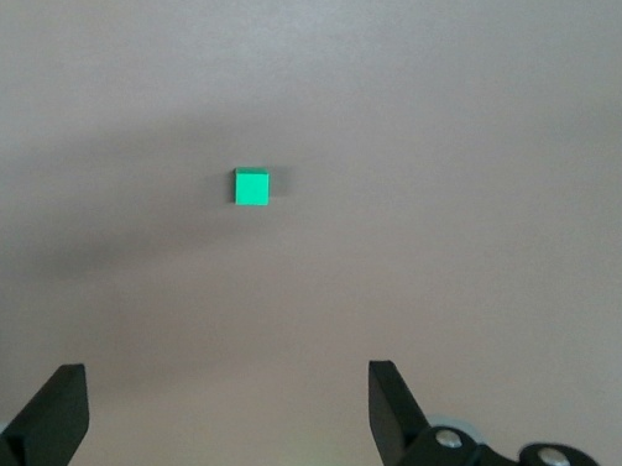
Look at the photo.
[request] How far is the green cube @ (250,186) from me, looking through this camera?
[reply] 52.5 centimeters.
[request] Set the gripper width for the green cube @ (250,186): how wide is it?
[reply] Something like 3.8 centimeters.
